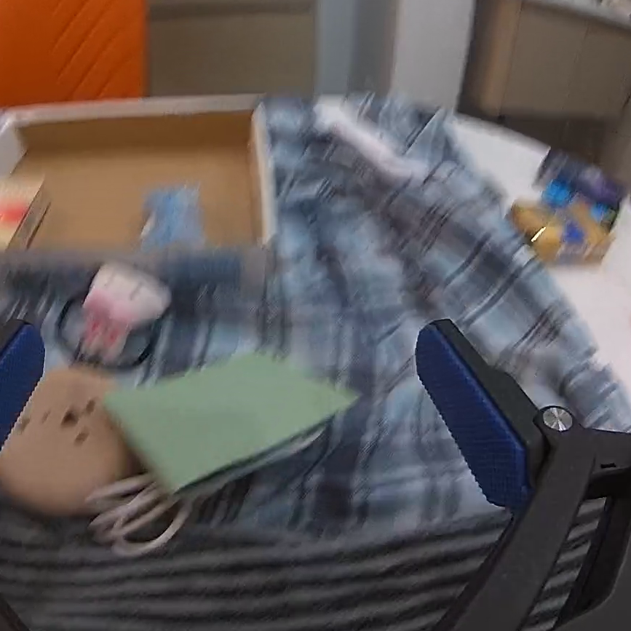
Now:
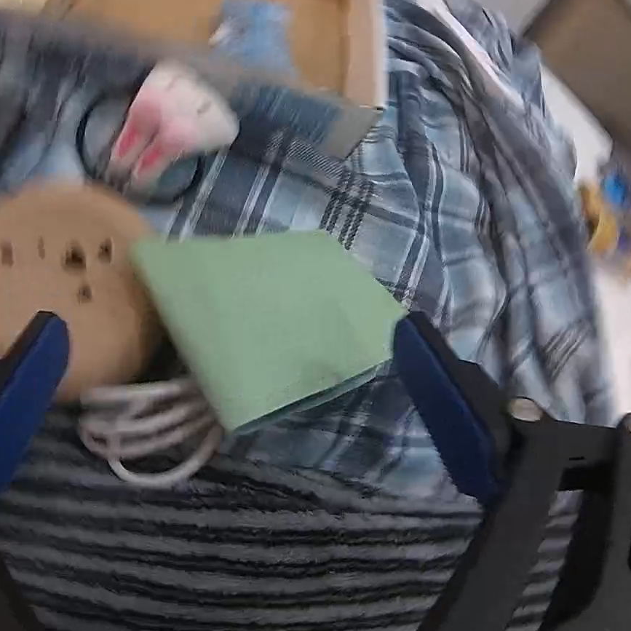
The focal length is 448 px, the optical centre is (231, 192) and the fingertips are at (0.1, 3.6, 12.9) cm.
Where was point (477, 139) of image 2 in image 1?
[394, 220]
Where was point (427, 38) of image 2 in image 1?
[331, 152]
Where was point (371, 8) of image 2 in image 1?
[259, 159]
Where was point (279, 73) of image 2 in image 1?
[189, 244]
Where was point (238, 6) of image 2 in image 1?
[156, 199]
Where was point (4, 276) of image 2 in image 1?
[25, 440]
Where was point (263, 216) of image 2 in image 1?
[208, 354]
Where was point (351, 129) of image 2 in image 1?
[257, 267]
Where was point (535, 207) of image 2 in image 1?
[457, 253]
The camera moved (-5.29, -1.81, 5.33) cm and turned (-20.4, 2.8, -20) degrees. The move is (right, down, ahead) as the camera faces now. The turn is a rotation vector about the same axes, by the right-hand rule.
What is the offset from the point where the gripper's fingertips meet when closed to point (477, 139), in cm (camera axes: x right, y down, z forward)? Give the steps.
In image 1: (394, 220)
Lens distortion: too large to triangulate
Depth ≈ 25.6 cm
Right of the camera ≈ 15.9 cm
Down from the camera ≈ -3.4 cm
From the fingertips = (right, down, depth) - fingertips = (15.9, -3.4, 25.6) - (0.1, 3.6, 12.9) = (15.8, -7.0, 12.7) cm
Between the fingers? no
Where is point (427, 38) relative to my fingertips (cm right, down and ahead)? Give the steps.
In image 1: (331, 152)
Lens distortion: too large to triangulate
Depth ≈ 29.6 cm
Right of the camera ≈ 14.6 cm
Down from the camera ≈ -11.5 cm
From the fingertips = (right, down, depth) - fingertips = (14.6, -11.5, 29.6) - (0.1, 3.6, 12.9) = (14.5, -15.1, 16.7) cm
Between the fingers? no
